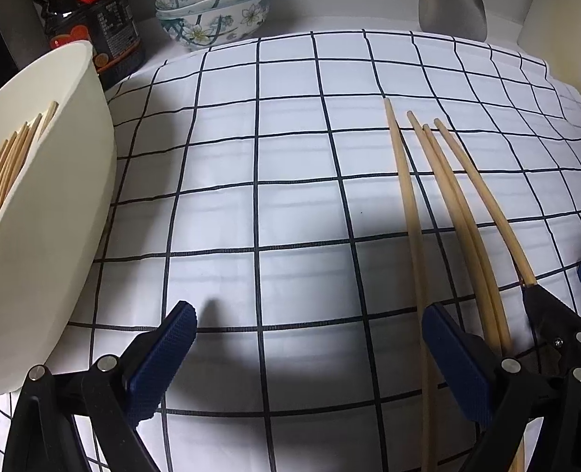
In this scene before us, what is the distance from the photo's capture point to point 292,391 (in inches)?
4.33

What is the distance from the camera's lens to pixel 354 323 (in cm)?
12.2

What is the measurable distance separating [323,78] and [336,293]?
0.535ft

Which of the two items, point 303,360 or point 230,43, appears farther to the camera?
point 230,43

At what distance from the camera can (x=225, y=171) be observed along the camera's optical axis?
0.540ft

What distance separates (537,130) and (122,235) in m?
0.336

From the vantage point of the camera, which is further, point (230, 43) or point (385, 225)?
point (230, 43)

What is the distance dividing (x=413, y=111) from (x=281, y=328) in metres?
0.174

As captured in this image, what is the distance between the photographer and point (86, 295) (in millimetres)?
133

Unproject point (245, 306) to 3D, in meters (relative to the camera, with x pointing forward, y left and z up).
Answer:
(0.129, 0.021, -0.032)

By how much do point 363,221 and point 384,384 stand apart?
0.267 ft

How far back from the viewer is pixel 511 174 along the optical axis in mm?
155

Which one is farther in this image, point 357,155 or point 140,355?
point 357,155

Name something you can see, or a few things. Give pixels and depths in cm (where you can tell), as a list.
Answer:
- metal spatula [452, 6]: 18.9 cm
- checked cloth [263, 193]: 15.6 cm
- cream bowl [53, 211]

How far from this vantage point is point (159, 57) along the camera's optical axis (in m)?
0.257

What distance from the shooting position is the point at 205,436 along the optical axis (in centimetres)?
10.0

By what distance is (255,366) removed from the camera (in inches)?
4.56

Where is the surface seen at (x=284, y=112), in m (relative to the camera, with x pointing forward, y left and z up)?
(0.186, 0.005, 0.085)
